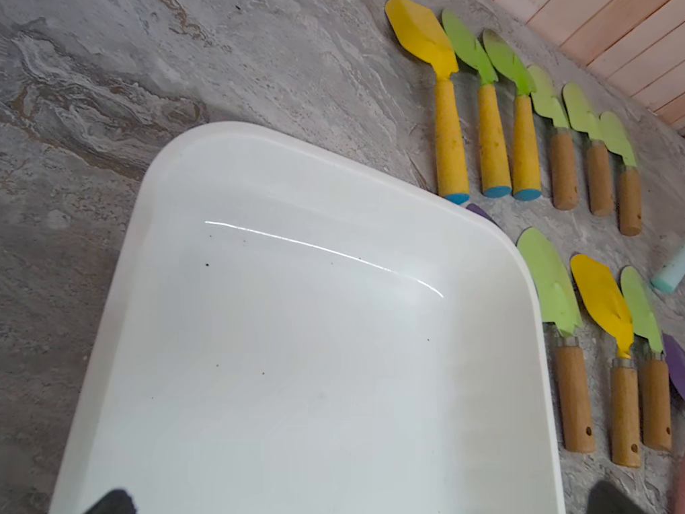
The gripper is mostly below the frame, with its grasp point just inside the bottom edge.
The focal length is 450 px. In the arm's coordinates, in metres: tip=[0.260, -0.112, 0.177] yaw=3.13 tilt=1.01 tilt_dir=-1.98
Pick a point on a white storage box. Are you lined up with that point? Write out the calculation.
White storage box: at (320, 361)
Spot straight below the gripper: (189, 485)
Gap right in the image ≈ 0.067 m
Gap up in the image ≈ 0.062 m
Image right, in the arm's axes = (cos(yaw), sin(yaw)) = (cos(3.13), sin(3.13)) = (-1.000, 0.012)
Image up, in the arm's axes = (-sin(yaw), cos(yaw)) = (-0.012, -1.000)
Move = gap right · image right + gap up · image up = 0.067 · (-1.000, 0.012) + 0.062 · (-0.012, -1.000) = (-0.068, -0.061) m
New position = tip + move = (0.260, -0.112) + (-0.068, -0.061) = (0.192, -0.173) m
Distance to move = √((-0.068)² + (-0.061)²) = 0.091 m
Lined up (within 0.02 m)? 0.091 ≥ 0.02, so no
